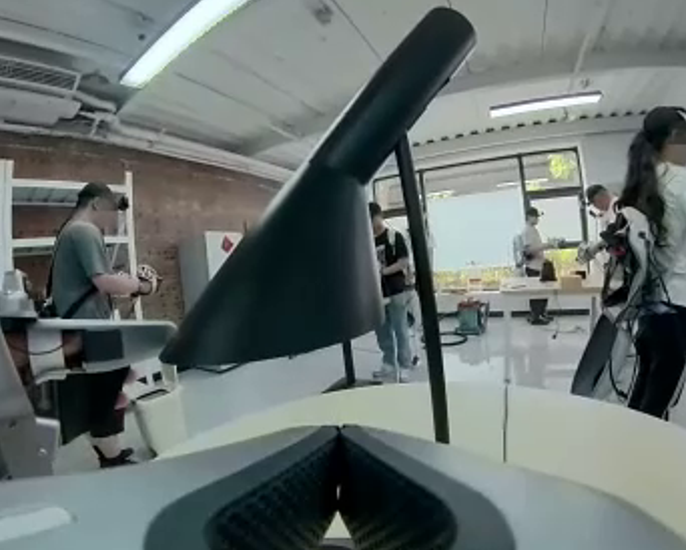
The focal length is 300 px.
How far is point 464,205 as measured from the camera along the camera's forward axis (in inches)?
164.79

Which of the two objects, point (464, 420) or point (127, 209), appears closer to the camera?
point (464, 420)

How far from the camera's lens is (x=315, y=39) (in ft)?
6.179

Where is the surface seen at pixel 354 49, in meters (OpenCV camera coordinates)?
(0.086, -1.755, 2.043)

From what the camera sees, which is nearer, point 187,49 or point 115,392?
point 115,392

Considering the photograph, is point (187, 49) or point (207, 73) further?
point (207, 73)

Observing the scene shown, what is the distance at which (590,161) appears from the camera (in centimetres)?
316.8

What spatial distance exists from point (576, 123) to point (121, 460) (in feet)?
17.764

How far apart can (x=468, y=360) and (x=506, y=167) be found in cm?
283.6

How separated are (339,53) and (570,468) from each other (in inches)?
106.27

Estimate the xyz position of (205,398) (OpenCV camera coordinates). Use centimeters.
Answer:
(-108.0, 96.8, 215.7)

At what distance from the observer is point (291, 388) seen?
2.283 m

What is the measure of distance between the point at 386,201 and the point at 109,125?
371.2 cm

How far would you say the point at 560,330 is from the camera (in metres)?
3.001

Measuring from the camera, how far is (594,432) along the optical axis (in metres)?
0.368

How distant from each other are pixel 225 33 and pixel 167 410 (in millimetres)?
2359

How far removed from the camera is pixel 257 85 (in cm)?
237.2

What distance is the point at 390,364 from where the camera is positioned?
7.958 feet

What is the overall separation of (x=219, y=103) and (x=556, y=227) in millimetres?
4391

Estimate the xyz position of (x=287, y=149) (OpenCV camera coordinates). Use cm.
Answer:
(-72.6, -165.8, 380.2)

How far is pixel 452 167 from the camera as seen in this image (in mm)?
4180

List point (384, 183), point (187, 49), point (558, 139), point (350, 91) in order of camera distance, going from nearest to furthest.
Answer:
point (187, 49)
point (350, 91)
point (558, 139)
point (384, 183)

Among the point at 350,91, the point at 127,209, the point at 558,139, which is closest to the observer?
the point at 127,209
